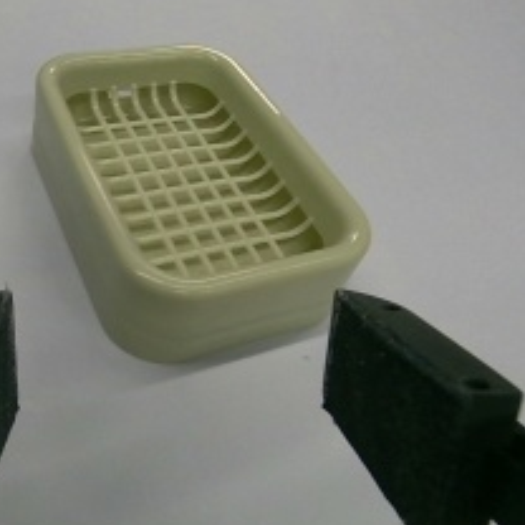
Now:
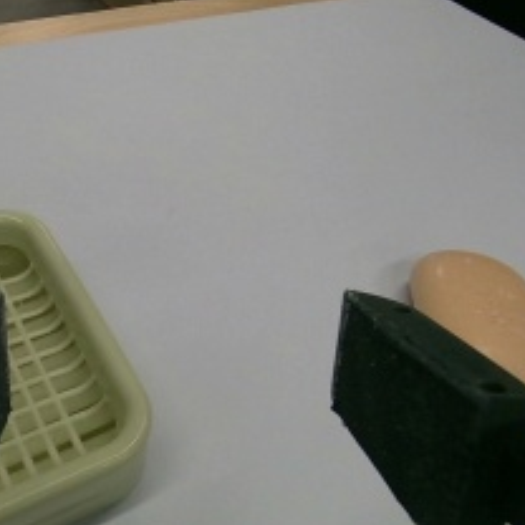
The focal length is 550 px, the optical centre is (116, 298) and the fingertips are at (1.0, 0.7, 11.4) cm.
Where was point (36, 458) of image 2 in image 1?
[235, 253]
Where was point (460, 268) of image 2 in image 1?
out of view
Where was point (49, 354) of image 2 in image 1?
[243, 181]
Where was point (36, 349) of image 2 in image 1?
[230, 175]
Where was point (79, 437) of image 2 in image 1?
[280, 249]
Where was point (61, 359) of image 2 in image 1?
[257, 187]
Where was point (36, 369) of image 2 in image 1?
[233, 191]
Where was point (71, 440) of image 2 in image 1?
[272, 248]
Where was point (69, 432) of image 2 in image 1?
[270, 244]
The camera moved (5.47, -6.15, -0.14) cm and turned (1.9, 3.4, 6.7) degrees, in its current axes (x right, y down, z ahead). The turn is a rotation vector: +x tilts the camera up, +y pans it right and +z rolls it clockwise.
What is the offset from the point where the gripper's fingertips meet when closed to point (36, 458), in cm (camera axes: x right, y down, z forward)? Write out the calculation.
Same point in image 1: (235, 253)
Lens distortion: small
Corrected for the turn = (235, 253) rotated by (-1.9, -3.4, -6.7) degrees = (196, 260)
Parallax in y = 260 - 458 = -198 px
Pixels from centre = 260 - 298 = -38 px
Depth = (focal length · move down - pixels from centre · move ahead) / parallax = (550 · (-6.15) - (-38) · (-0.14)) / (-198) = (-3382.5 - 5.32) / (-198) = -3387.82 / (-198) = 17.1 cm
Right of the camera = (x - centre x) · depth / focal length = (36 - 116) · 17.1 / 550 = -2.5 cm
Down from the camera = (y - centre y) · depth / focal length = (458 - 298) · 17.1 / 550 = 5.0 cm
From the fingertips = (right, down, depth) - fingertips = (-2.5, 5.0, 17.1) - (1.0, 0.7, 11.4) = (-3.5, 4.3, 5.7) cm
Between the fingers? no
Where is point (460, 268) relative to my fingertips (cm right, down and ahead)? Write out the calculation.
Same point in image 1: out of view, so can't triangulate
Depth ≈ 24.7 cm
Right of the camera ≈ 15.6 cm
Down from the camera ≈ -1.3 cm
From the fingertips = (right, down, depth) - fingertips = (15.6, -1.3, 24.7) - (1.0, 0.7, 11.4) = (14.6, -2.0, 13.3) cm
Between the fingers? no
